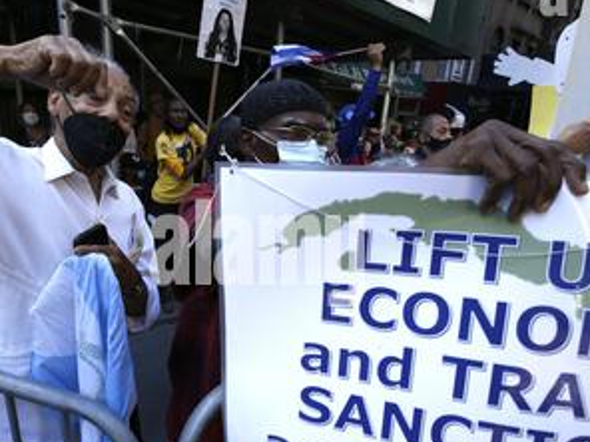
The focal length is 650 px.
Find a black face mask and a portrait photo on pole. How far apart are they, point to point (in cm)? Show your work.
Black face mask: pixel (92, 140), depth ≈ 125.4 cm
Portrait photo on pole: pixel (222, 24), depth ≈ 327.8 cm
Offset in the image plane ≈ 102.6 cm
Depth offset = 327.8 − 125.4 = 202.4 cm
Distance = √(offset in the image plane² + depth offset²) = √(102.6² + 202.4²) = 226.9 cm
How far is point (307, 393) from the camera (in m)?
0.94
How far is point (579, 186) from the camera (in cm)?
80.4
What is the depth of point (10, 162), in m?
1.23
